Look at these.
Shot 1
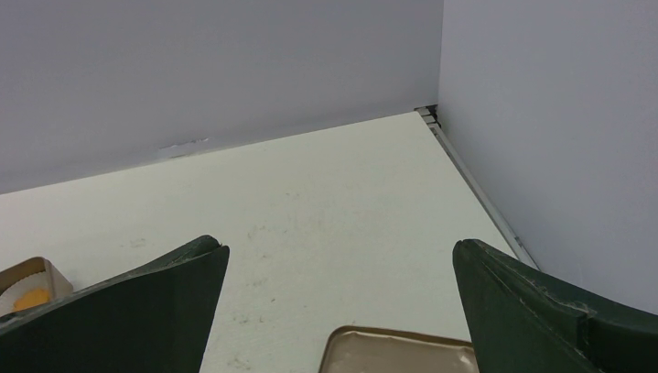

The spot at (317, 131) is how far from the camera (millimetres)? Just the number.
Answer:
808
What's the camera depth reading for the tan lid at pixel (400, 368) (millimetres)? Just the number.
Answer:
406
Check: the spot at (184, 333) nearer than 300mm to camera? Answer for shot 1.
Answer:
Yes
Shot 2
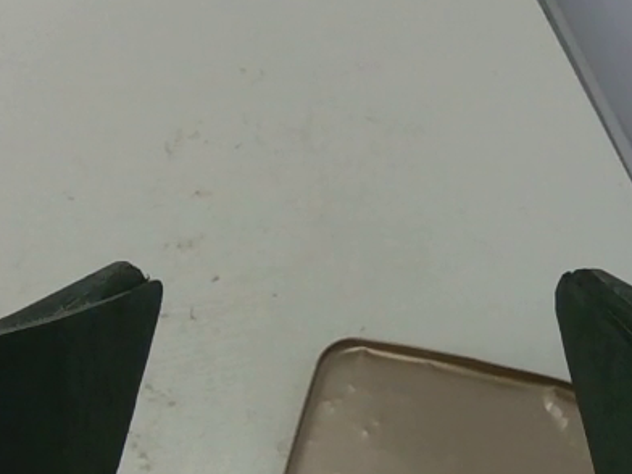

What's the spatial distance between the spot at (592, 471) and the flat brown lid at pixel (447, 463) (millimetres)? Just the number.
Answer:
83
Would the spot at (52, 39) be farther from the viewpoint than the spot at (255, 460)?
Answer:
Yes
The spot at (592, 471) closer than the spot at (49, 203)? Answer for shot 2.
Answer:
Yes
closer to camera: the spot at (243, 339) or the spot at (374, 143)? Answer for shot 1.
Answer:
spot at (243, 339)
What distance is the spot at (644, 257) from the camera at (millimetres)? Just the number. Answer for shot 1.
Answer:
365
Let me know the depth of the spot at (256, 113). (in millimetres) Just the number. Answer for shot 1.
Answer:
765
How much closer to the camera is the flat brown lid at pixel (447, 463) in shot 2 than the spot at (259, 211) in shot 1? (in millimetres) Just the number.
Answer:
210
